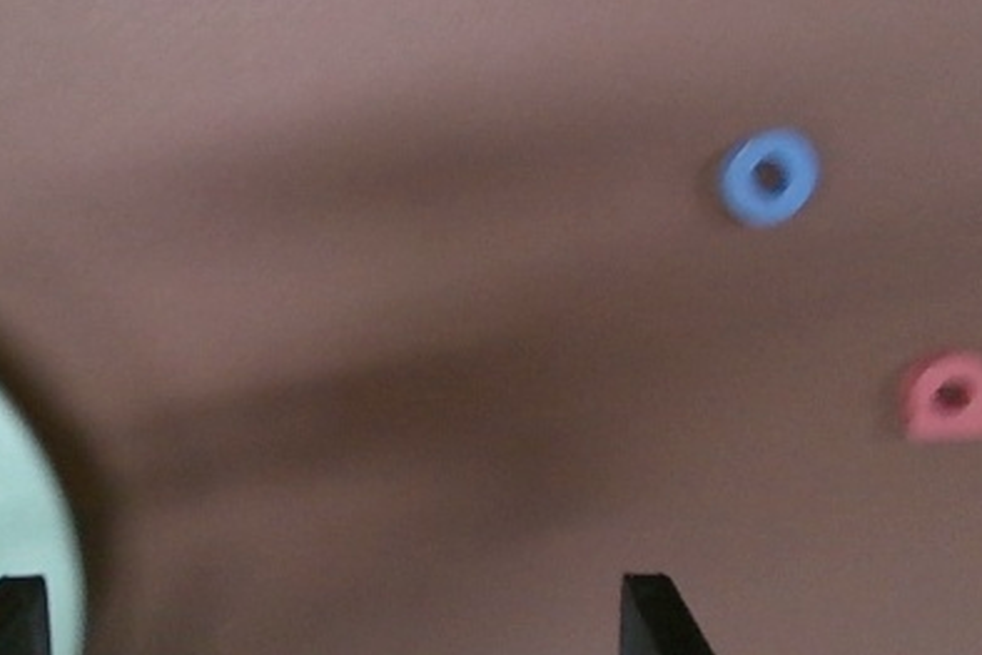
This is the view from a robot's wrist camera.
Would advancing the gripper 20 centimetres along its pointing direction leave the fingertips short of the point level with the pinkish-red letter seen at (958, 402)? Return JSON. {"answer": false}
is the robot hand on the right or left of the pinkish-red letter seen at (958, 402) in this shot? Return JSON. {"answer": "left"}
